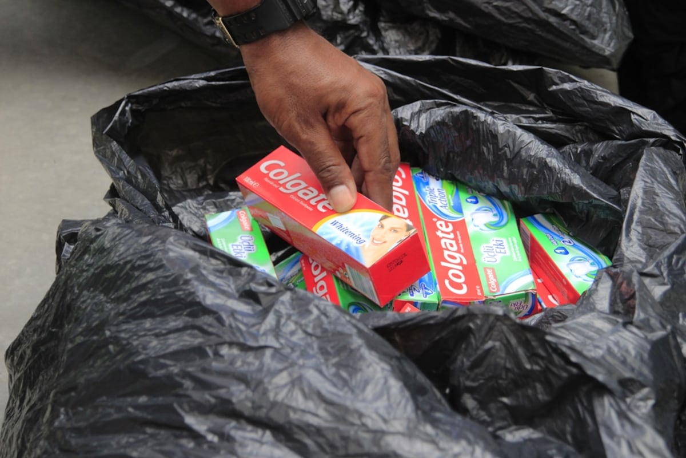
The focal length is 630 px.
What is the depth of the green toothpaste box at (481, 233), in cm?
87.9
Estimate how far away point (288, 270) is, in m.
0.91
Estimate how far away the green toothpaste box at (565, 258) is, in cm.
87.4
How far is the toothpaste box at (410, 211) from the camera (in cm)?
90.3
